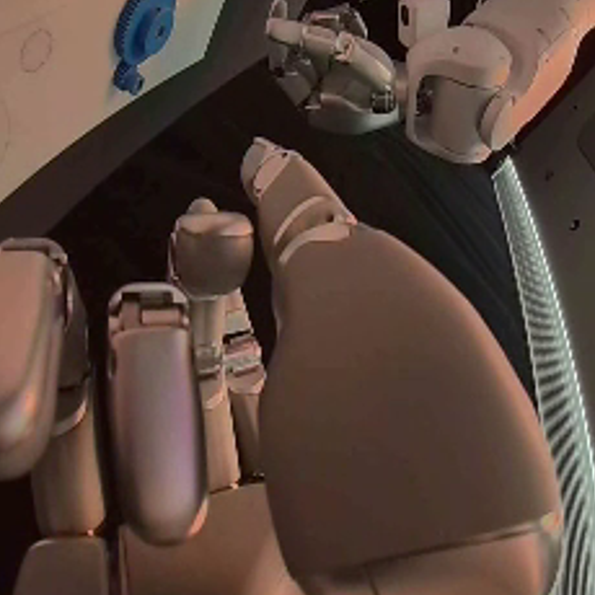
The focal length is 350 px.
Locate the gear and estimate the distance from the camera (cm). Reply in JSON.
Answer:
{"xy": [151, 14], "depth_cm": 21.2}

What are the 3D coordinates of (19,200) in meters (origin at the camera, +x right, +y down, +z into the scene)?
(-0.222, -0.060, 0.221)

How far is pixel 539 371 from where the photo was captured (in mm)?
1604

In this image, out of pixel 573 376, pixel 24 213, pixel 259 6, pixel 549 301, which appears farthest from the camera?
pixel 549 301

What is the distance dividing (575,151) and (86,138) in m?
2.92

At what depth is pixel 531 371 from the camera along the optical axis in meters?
1.65

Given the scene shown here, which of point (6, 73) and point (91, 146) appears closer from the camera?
point (6, 73)

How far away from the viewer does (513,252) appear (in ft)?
7.08

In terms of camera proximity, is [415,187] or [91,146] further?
[415,187]

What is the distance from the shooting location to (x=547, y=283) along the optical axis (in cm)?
180.5

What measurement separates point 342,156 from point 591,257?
1558 mm

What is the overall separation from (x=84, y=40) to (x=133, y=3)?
0.04 m

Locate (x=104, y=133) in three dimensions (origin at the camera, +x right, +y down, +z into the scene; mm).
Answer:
(-189, -127, 295)

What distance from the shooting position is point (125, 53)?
0.22m

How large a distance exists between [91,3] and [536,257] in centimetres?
247.4

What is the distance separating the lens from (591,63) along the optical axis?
204.3 cm

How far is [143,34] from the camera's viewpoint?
217 millimetres

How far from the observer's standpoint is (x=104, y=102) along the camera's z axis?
10.00 inches
